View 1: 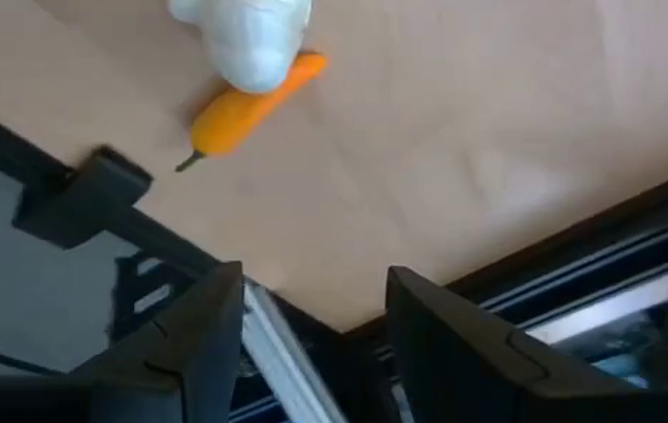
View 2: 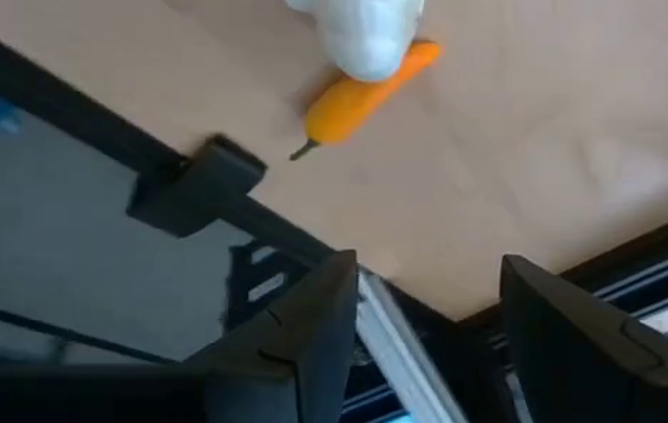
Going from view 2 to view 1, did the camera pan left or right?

right

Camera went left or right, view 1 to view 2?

left

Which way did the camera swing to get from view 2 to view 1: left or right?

right

